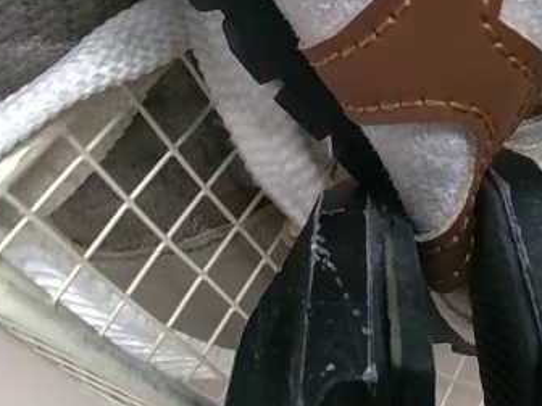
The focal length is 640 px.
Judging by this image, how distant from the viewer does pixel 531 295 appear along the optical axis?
0.06 meters

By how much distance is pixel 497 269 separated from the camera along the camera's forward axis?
70mm

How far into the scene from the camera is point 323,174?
0.370 feet

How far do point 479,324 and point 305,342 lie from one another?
0.03 meters

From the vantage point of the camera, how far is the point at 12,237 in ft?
0.38

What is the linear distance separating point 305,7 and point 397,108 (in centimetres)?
1.5

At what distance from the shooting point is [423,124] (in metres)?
0.07

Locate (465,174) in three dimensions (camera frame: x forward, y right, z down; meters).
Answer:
(0.072, 0.023, -0.003)

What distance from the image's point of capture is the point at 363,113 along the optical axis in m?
0.07

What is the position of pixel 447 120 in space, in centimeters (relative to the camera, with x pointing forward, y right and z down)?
(6.9, 2.0, -0.9)

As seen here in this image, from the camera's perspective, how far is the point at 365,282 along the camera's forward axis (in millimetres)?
67

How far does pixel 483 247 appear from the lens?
0.08 metres

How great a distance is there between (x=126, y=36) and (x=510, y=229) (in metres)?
0.07

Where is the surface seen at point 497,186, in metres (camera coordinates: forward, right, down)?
(0.074, 0.027, -0.002)

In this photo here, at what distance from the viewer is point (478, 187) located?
7.5 cm
